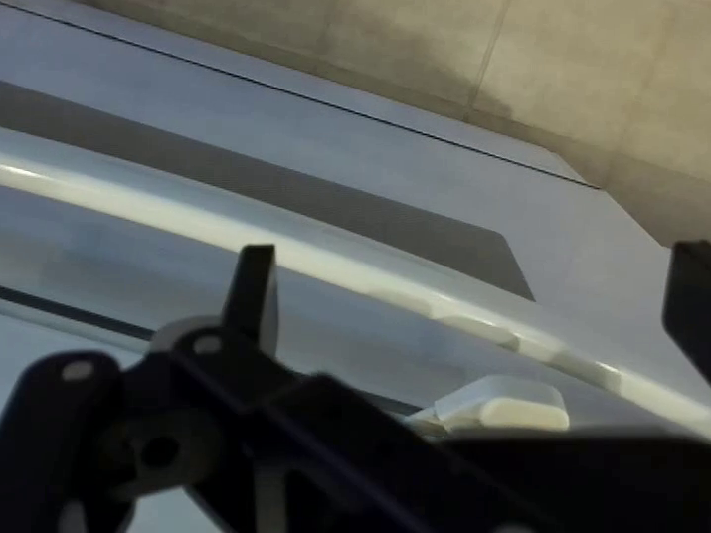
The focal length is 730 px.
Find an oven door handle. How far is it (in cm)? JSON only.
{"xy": [175, 214], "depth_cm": 28.1}
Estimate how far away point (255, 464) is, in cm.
9.7
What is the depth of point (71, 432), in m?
0.095
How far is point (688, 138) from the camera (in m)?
1.080
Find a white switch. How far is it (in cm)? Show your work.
Position in the image: (507, 403)
Endpoints: (429, 405), (564, 401)
Size in the image = √((564 - 429)² + (405 - 401)²) = 135 px
True size ≈ 4.7 cm
Depth = focal length · true size / size in the image = 730 · 4.7 / 135 = 25.4 cm
